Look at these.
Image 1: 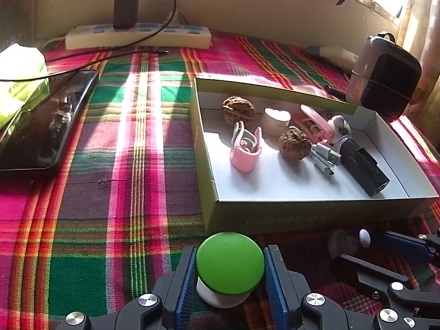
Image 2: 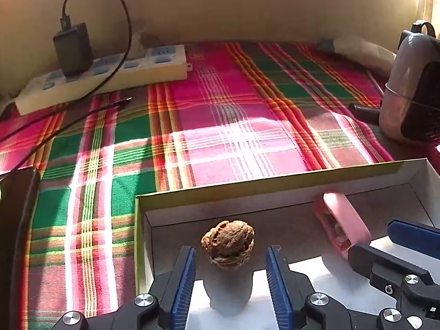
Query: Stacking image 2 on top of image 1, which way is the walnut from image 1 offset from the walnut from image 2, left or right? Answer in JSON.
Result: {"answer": "right"}
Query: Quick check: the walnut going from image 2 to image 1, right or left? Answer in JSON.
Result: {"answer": "right"}
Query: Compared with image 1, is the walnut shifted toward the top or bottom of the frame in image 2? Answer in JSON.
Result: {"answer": "bottom"}
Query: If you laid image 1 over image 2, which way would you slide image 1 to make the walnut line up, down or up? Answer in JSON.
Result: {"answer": "down"}
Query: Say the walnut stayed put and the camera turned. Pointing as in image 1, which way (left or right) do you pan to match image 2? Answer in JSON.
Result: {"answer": "right"}
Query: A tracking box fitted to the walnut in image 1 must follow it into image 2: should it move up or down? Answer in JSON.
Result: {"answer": "down"}
